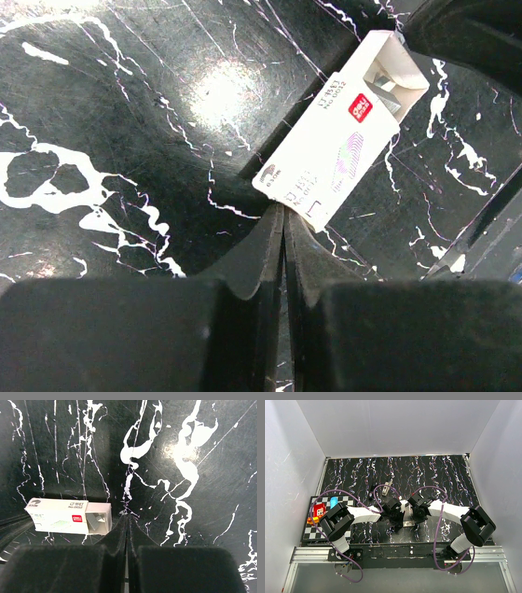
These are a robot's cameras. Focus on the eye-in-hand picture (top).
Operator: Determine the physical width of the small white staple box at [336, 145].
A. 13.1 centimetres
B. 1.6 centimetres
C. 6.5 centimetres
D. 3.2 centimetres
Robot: D. 3.2 centimetres
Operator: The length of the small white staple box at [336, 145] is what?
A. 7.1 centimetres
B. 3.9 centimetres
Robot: A. 7.1 centimetres
